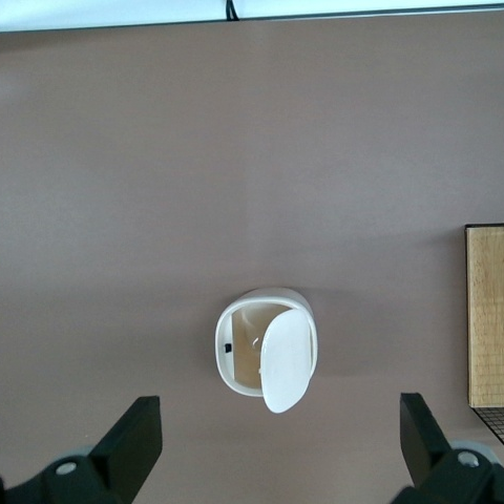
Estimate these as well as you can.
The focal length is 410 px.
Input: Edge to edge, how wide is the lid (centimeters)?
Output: 6.5 cm.
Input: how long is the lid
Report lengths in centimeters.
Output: 12.8 cm.
